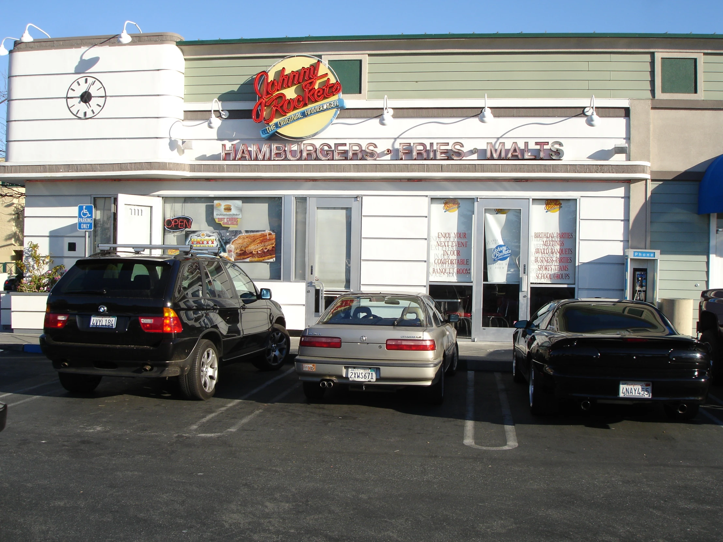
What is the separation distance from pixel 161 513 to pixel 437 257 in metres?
9.63

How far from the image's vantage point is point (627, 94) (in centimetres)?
1295

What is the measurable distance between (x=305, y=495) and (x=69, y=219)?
38.4 ft

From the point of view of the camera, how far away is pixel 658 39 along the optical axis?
507 inches

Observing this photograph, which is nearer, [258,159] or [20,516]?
[20,516]

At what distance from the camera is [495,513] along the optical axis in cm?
424

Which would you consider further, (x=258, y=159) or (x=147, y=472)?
(x=258, y=159)

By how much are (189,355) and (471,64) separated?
9.26m

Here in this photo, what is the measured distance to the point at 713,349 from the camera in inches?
355

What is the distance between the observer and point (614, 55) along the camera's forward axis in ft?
42.7

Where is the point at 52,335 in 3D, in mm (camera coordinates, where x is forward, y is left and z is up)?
(7188, 3635, -761)

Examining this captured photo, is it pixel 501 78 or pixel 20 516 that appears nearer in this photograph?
pixel 20 516

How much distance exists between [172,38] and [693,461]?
13009 millimetres

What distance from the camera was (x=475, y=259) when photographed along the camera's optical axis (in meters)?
12.9

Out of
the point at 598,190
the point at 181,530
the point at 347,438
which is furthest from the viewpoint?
the point at 598,190

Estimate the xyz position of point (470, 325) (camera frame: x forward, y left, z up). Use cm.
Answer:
(1296, -232, -116)

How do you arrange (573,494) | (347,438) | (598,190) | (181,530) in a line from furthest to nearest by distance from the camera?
(598,190) > (347,438) > (573,494) > (181,530)

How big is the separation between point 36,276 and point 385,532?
11.7m

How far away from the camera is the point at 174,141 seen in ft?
44.8

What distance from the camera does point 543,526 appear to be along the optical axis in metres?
4.03

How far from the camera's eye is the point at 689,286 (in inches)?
507

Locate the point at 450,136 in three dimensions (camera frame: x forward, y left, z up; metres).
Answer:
(13.09, -1.91, 2.88)

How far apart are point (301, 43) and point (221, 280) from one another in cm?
736
